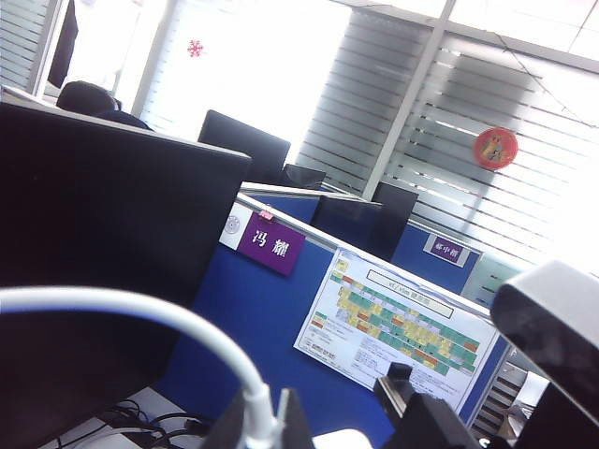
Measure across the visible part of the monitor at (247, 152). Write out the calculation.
True span ≈ 28.2 cm
Endpoints: (200, 132), (282, 167)
Span in the image = √((282 − 200)² + (167 − 132)²) = 89 px
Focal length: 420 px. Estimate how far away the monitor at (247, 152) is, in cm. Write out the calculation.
Depth = focal length × true span ÷ span in the image = 420 × 28.2 ÷ 89 = 133.1 cm
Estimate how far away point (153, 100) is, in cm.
247.7
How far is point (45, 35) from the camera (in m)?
2.620
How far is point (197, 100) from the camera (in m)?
2.373
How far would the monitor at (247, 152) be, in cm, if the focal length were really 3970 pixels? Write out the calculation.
Depth = focal length × true span ÷ span in the image = 3970 × 28.2 ÷ 89 = 1257.9 cm
